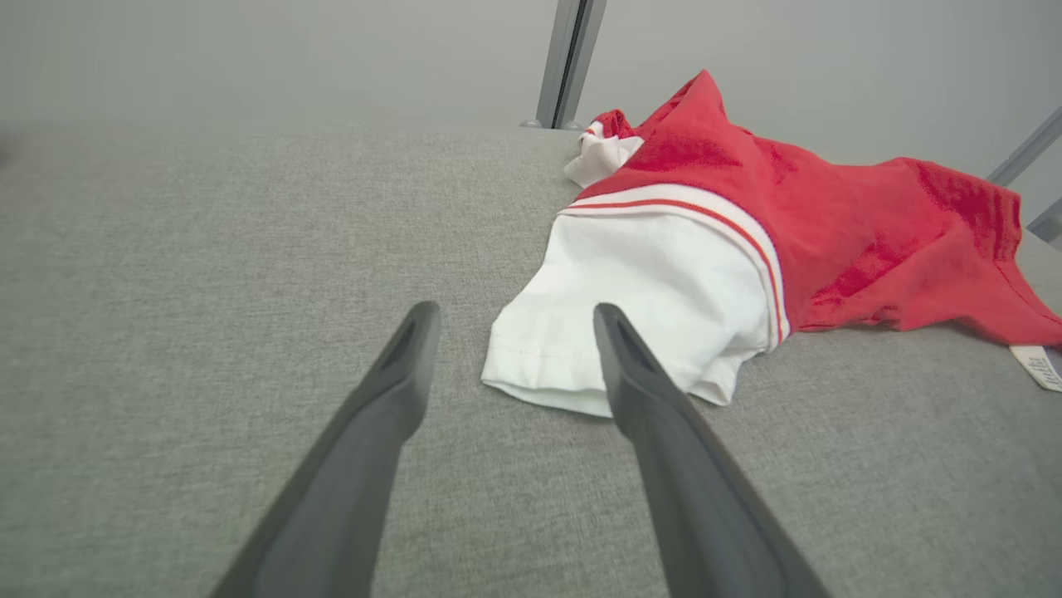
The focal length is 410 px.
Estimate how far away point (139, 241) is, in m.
0.181
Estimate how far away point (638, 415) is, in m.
0.077
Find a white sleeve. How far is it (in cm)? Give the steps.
Location: (650, 262)
Endpoints: (499, 315), (767, 315)
Size in the image = 767 − 499 = 268 px
Physical size ≈ 10.9 cm
Distance from the camera = focal length × physical size ÷ size in the image = 410 × 10.9 ÷ 268 = 16.7 cm
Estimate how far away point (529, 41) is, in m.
0.543
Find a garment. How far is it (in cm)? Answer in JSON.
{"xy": [816, 227], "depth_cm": 19.4}
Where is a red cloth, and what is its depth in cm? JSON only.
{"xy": [893, 233], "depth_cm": 25.2}
